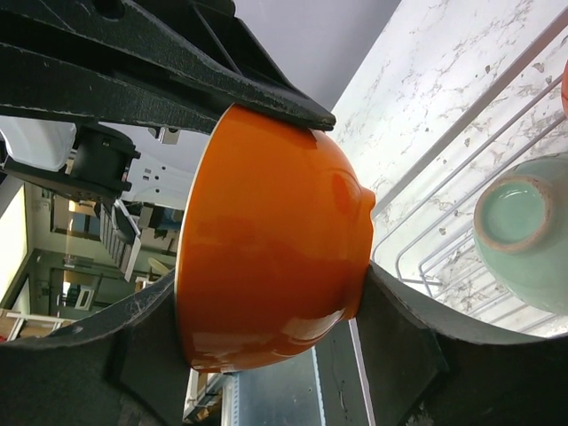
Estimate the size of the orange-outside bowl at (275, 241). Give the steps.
True size ≈ 8.6 cm
Opposite edges: (250, 367), (298, 129)
Size in the image = √((298 − 250)² + (367 − 129)²) = 243 px
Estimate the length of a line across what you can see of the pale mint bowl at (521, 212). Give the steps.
True size ≈ 9.6 cm
Opposite edges: (520, 164), (520, 298)
Size in the image = 298 − 164 = 134 px
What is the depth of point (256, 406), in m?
0.70
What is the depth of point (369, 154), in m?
0.56
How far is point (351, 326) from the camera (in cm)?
48.8
